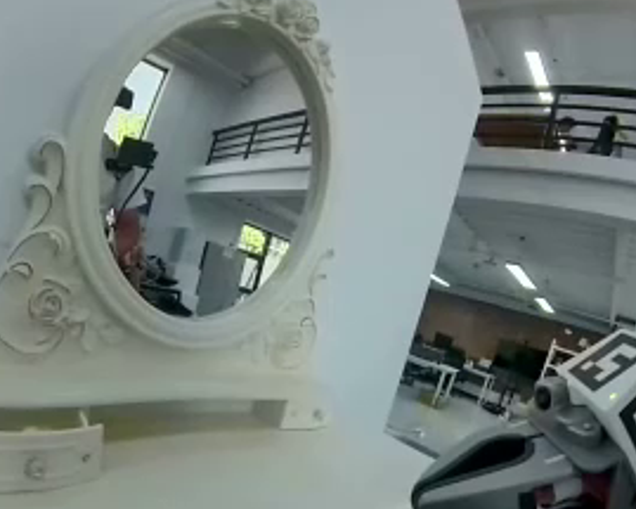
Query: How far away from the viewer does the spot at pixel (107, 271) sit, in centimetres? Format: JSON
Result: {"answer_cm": 58.2}
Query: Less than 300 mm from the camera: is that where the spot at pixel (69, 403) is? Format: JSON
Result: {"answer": false}
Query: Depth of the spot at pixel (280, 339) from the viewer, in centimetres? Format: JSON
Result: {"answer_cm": 85.4}
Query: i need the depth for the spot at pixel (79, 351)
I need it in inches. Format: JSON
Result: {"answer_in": 21.5}
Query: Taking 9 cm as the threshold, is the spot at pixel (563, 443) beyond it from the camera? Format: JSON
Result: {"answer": true}
